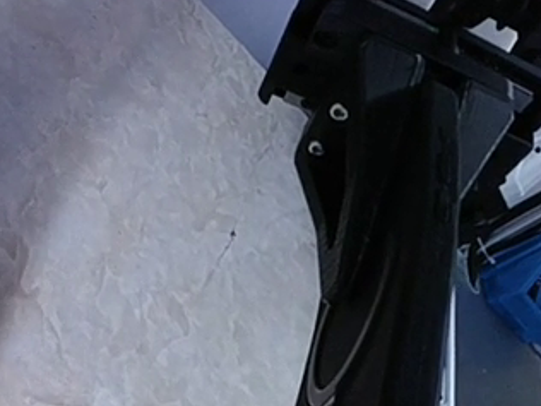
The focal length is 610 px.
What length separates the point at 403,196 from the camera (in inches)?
6.00

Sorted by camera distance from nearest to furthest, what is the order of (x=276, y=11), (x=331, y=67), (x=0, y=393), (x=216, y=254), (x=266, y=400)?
1. (x=331, y=67)
2. (x=0, y=393)
3. (x=266, y=400)
4. (x=216, y=254)
5. (x=276, y=11)

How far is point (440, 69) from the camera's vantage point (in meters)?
0.186

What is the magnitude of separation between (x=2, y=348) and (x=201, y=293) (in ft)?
0.479

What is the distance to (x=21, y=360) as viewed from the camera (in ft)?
0.815

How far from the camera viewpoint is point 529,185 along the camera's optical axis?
75.9cm

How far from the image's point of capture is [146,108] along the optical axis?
41.8 cm

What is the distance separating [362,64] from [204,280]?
229 mm

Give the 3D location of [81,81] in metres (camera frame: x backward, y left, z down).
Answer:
(-0.376, 0.124, -0.077)

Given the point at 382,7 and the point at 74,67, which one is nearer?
the point at 382,7

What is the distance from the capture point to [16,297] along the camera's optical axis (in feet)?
0.866

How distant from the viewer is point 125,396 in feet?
0.928

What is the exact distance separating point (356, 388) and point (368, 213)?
5.5cm

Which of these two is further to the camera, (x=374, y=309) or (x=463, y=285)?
(x=463, y=285)

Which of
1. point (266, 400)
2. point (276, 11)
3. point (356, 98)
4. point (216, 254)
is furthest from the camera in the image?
point (276, 11)

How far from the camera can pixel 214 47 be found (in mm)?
548

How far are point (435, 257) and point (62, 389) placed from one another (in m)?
0.196

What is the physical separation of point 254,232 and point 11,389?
0.241 m

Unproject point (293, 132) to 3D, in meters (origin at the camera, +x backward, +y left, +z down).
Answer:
(-0.593, -0.022, -0.069)

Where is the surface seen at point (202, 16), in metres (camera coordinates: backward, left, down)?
(-0.561, 0.068, -0.177)

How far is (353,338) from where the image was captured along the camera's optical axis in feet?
0.461

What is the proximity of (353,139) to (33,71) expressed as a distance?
245 millimetres

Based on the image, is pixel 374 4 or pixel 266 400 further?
pixel 266 400
